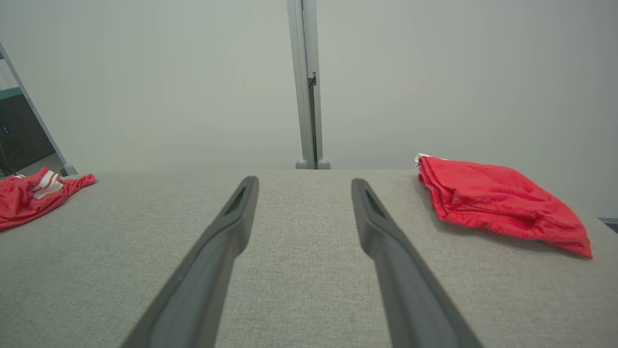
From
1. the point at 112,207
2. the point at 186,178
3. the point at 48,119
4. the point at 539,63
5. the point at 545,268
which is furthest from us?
the point at 48,119

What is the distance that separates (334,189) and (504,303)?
0.766 feet

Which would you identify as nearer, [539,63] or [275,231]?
[275,231]

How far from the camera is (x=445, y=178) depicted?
12.00 inches

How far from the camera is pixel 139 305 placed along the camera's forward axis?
217 mm

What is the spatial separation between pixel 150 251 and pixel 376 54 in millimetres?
599

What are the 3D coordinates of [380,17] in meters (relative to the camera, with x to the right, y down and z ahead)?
(0.167, -0.353, 0.534)

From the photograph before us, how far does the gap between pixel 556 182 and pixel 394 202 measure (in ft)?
2.179

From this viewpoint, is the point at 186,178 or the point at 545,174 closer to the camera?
the point at 186,178

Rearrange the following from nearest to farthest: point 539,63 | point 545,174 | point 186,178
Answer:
point 186,178 < point 539,63 < point 545,174

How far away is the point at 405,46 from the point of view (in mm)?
554

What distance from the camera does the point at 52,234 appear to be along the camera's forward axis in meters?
0.322

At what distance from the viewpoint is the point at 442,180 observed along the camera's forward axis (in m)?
0.301

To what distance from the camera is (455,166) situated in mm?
329

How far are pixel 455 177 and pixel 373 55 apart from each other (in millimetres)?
397

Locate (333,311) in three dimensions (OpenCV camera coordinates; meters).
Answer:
(0.022, 0.122, 0.202)

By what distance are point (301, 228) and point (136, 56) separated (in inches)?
28.60

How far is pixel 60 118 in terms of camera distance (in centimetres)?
79.7

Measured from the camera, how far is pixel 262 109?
2.228 ft

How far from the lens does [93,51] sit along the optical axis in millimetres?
667

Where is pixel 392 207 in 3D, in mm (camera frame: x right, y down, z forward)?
(115, 49, 318)

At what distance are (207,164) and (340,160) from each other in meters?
0.446

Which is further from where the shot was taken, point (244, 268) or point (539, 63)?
point (539, 63)
